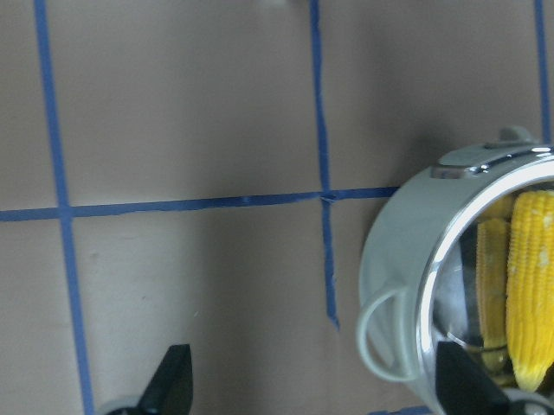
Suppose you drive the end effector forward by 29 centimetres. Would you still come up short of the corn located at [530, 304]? No.
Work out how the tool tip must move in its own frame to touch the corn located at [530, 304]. Right: 20.1 centimetres, then down: 4.5 centimetres, then forward: 18.0 centimetres.
